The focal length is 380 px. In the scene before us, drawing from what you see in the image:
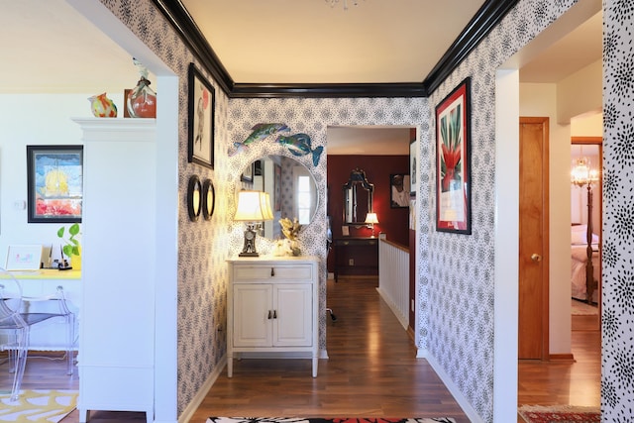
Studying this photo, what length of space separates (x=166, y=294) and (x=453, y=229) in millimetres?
2062

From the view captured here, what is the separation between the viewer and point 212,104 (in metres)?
3.04

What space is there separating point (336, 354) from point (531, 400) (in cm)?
165

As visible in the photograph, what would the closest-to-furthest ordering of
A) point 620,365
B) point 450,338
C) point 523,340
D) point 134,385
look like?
point 620,365
point 134,385
point 450,338
point 523,340

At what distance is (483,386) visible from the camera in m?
2.31

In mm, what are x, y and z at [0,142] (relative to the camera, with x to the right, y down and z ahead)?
(-3166, -694, 3793)

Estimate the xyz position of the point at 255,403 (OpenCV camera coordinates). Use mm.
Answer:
(-445, 1383, 2729)

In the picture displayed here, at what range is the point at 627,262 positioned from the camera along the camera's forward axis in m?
1.20

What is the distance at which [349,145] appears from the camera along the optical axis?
275 inches

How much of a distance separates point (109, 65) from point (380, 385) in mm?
3441

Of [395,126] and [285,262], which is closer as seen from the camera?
[285,262]

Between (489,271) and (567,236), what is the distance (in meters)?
1.92

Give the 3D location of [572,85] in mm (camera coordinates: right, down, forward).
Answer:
(2322, -1145, 3451)

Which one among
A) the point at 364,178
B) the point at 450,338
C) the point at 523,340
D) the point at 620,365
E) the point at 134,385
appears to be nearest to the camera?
the point at 620,365

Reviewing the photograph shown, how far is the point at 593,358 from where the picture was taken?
3.65 meters

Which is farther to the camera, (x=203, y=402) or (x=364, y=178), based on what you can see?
(x=364, y=178)

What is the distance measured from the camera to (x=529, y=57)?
2080 mm

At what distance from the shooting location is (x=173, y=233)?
2.31 meters

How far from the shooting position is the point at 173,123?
7.66 feet

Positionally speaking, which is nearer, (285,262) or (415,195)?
(285,262)

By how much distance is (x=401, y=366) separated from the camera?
11.2 ft

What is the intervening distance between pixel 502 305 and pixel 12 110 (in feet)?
15.4

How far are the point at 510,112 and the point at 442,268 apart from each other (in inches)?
57.9
